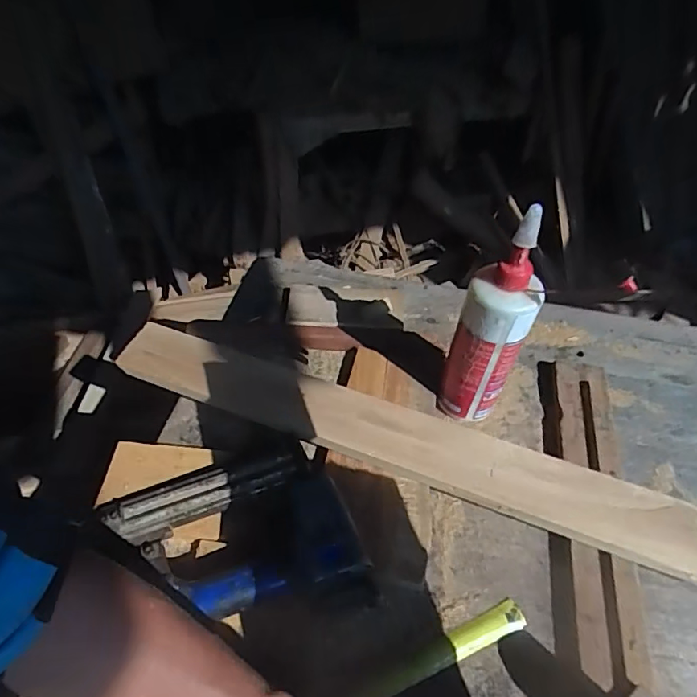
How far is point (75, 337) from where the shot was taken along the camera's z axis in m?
1.36

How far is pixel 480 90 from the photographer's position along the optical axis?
1.40 m

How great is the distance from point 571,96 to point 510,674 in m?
1.55

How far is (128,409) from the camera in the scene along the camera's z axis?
42.90 inches

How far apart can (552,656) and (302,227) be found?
5.116 ft

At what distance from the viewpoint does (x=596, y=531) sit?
484 mm

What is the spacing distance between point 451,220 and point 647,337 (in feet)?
3.82

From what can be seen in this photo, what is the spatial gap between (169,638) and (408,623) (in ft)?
0.67

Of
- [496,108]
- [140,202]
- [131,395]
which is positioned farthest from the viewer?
[140,202]

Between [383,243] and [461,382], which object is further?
[383,243]

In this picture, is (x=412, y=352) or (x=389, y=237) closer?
(x=412, y=352)

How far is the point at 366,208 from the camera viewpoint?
1.72 meters

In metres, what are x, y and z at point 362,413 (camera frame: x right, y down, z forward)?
(0.014, 0.069, 0.541)

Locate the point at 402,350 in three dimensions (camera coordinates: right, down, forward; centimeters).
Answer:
(6.7, 0.2, 65.7)

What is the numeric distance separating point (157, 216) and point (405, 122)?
0.83 metres

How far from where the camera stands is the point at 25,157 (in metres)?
1.26

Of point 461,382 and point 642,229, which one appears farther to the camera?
point 642,229

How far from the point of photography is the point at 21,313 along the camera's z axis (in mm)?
1491

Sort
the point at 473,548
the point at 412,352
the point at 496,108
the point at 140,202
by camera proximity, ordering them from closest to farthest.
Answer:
the point at 473,548, the point at 412,352, the point at 496,108, the point at 140,202

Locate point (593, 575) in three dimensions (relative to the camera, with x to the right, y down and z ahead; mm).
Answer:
(216, 201, 466)

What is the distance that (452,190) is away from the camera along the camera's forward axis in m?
1.67

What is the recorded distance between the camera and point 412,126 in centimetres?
142.7

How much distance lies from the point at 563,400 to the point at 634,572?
0.630 feet
